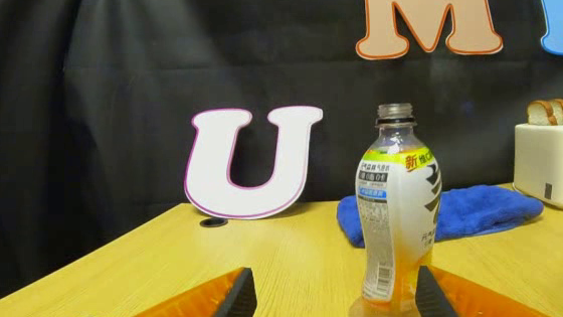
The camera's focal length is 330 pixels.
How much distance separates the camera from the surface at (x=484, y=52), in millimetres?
Somewhere near 600mm.
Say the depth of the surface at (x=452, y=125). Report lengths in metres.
It's roughly 0.654m from the lens.
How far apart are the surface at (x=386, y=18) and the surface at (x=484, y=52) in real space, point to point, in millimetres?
Just about 252mm.
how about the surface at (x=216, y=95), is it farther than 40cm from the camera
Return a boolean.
true
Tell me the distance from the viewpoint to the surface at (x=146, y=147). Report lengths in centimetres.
73.4cm from the camera.
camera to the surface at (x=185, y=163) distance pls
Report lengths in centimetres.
Roughly 73.5cm from the viewpoint.
